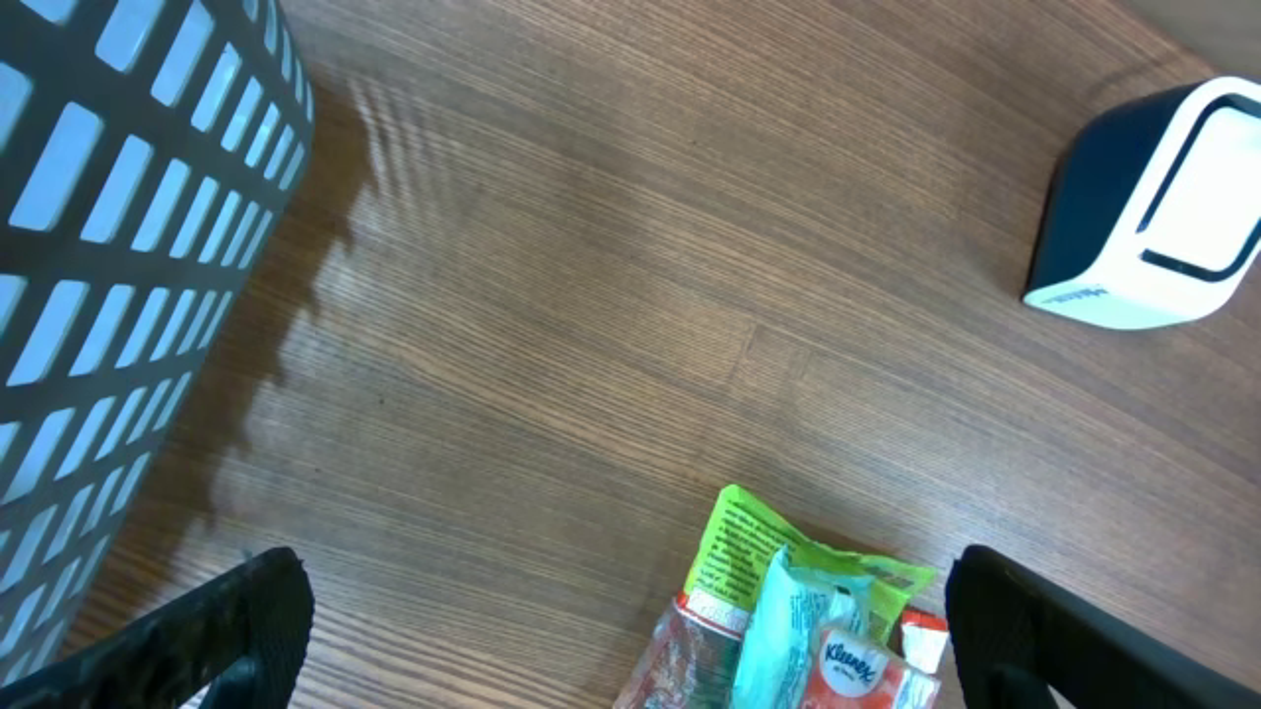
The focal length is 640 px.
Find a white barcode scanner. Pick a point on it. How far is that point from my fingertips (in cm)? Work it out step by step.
Where the fingertips would meet: at (625, 582), depth ≈ 9.5 cm
White barcode scanner: at (1145, 255), depth ≈ 33.0 cm
Ahead = object depth - fingertip depth = 33.0 - 9.5 = 23.5 cm
Right of the fingertips ≈ 26.9 cm
Down from the fingertips ≈ -8.7 cm
Distance = √(ahead² + right² + down²) = √(23.5² + 26.9² + (-8.7)²) = 36.8 cm
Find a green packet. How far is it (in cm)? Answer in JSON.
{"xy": [745, 530], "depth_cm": 33.7}
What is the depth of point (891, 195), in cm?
37.2
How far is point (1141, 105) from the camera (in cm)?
33.7
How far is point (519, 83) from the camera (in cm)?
33.0
